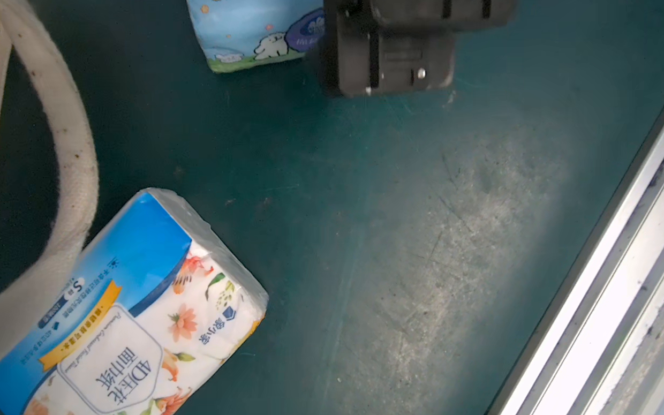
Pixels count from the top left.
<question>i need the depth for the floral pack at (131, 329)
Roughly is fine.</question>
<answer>0.16 metres</answer>
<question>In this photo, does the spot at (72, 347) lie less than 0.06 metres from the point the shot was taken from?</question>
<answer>no</answer>
